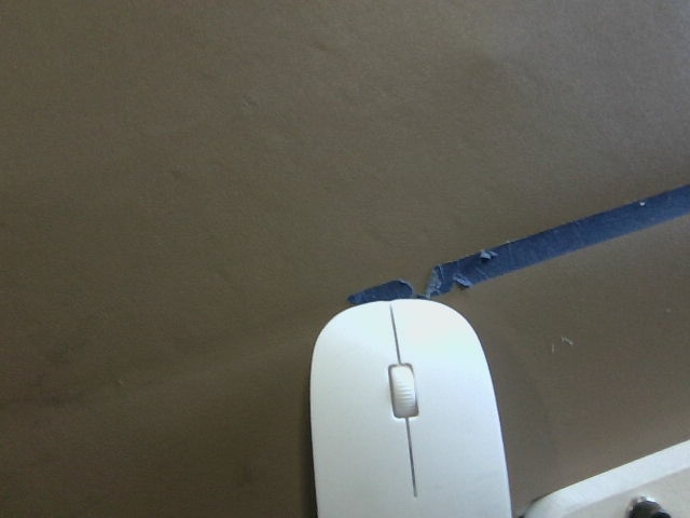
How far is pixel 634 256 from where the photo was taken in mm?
175

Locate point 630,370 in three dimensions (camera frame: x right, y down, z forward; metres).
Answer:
(0.098, 0.038, 0.173)

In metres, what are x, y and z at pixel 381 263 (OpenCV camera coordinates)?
(0.012, 0.001, 0.173)

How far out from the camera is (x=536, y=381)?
172mm

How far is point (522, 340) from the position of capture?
172 millimetres

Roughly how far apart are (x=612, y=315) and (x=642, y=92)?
0.080m

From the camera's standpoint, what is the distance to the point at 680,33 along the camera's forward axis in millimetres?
180

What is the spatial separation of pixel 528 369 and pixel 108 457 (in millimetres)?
145

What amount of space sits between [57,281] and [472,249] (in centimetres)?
14.2

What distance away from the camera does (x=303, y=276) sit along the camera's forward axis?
0.563ft

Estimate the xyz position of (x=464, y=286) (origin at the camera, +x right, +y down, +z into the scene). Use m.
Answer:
(0.041, 0.008, 0.173)

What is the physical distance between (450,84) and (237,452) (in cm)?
14.6

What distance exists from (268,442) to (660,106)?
181mm

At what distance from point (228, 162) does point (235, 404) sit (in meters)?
0.082

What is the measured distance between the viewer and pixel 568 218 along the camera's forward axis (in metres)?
0.175

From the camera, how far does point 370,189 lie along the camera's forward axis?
174mm

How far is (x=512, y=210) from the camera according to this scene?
175mm

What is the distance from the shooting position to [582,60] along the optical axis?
17.9 centimetres
